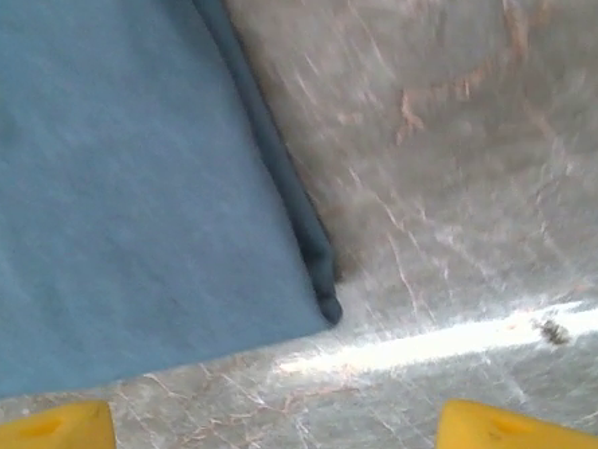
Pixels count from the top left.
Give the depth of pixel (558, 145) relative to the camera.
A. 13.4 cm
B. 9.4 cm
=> A.
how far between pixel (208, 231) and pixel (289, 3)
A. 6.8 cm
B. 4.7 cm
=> A.
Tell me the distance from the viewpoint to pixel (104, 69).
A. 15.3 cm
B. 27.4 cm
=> A.
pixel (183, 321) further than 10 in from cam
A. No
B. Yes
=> A.
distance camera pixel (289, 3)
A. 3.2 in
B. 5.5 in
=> B.
